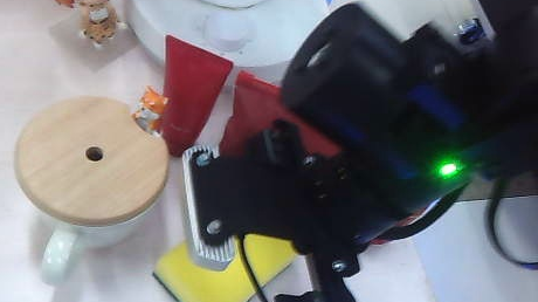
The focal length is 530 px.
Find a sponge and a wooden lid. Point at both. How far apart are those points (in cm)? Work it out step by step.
Sponge: pixel (208, 294), depth ≈ 40.2 cm
Wooden lid: pixel (89, 167), depth ≈ 36.8 cm
Gap across the image ≈ 12.4 cm
Depth gap = 40.2 − 36.8 = 3.4 cm
Total distance = √(gap across the image² + depth gap²) = √(12.4² + 3.4²) = 12.9 cm
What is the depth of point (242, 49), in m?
0.50
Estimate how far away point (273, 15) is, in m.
0.54
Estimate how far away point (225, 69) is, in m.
0.40
